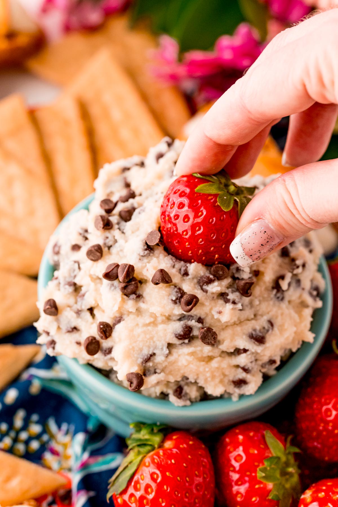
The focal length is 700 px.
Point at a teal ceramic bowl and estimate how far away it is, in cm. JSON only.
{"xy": [198, 412], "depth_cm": 22.9}
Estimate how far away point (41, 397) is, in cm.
28.7
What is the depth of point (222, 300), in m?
0.230
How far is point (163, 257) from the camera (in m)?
0.231
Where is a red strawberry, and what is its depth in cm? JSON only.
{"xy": [202, 217], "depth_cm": 21.8}
